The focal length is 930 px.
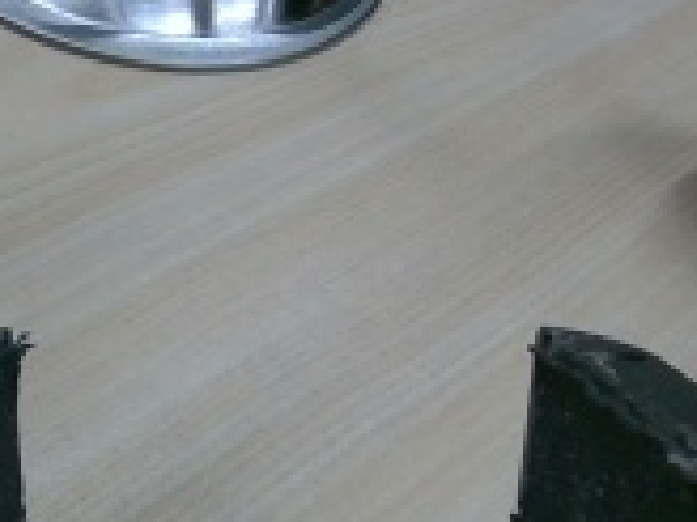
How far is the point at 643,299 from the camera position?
236 mm

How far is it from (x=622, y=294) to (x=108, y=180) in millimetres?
126

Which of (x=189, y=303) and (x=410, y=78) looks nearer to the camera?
(x=189, y=303)

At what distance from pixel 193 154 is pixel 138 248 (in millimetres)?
33

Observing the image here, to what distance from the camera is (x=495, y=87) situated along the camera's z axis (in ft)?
0.890

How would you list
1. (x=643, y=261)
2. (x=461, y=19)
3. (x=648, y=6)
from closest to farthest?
1. (x=643, y=261)
2. (x=461, y=19)
3. (x=648, y=6)

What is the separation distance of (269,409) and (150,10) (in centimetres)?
11.5

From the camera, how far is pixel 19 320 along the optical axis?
17.2 centimetres

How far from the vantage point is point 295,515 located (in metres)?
0.167

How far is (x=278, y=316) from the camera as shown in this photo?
7.67 inches

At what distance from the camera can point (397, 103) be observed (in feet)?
0.828

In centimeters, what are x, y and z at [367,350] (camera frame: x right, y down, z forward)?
(0.3, 1.9, 19.8)

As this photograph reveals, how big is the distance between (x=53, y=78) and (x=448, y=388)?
0.117 metres

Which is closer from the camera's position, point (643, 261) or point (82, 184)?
point (82, 184)

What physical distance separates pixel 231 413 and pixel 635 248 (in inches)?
4.80

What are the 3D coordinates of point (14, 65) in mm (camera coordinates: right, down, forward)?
(-80, -47, 215)

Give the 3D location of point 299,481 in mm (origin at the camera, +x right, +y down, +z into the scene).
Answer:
(-10, 42, 172)

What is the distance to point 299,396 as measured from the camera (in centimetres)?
18.4

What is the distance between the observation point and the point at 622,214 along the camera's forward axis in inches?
10.03

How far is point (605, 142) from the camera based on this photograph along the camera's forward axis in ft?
0.892

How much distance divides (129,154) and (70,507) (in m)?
0.088

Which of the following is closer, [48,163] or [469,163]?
[48,163]

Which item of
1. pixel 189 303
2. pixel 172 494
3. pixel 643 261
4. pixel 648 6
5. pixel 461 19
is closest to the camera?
pixel 172 494
